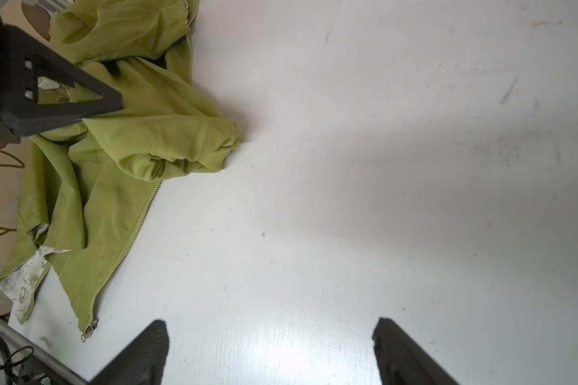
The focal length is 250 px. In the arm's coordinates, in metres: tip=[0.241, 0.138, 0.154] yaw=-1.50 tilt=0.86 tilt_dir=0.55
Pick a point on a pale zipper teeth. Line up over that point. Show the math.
Pale zipper teeth: pixel (91, 323)
Going straight down, the gripper lands at: (346, 295)
Gap right in the image ~ -0.390 m
Gap up in the image ~ -0.057 m
Image right, in the arm's axes = (cos(yaw), sin(yaw)) = (cos(-1.50), sin(-1.50)) = (0.071, -0.997)
Image up, in the arm's axes = (-sin(yaw), cos(yaw)) = (0.997, 0.071)
Move = gap right * image right + gap up * image up = -0.390 * (0.071, -0.997) + (-0.057) * (0.997, 0.071) = (-0.085, 0.385) m
Goal = tip + move = (0.241, 0.138) + (-0.085, 0.385) = (0.156, 0.523) m
Distance to move = sqrt((-0.085)**2 + 0.385**2) = 0.394 m
Already lined up (within 0.02 m)? 0.394 >= 0.02, so no
